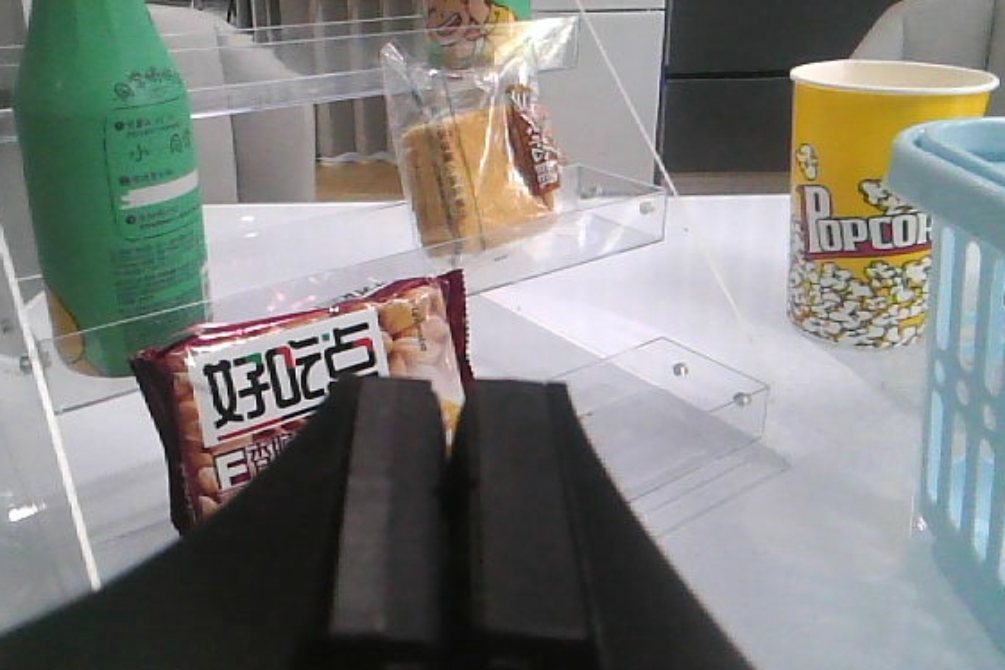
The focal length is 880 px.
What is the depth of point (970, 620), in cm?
35.9
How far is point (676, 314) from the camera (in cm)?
65.2
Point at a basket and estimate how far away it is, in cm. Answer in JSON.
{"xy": [959, 169], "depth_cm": 31.3}
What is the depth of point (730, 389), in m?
0.541
